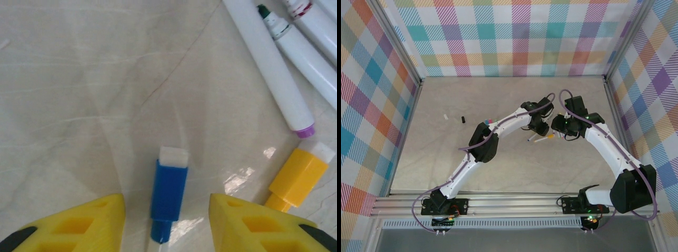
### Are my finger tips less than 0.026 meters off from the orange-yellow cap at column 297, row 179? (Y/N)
N

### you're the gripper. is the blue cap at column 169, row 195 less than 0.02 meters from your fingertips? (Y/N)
Y

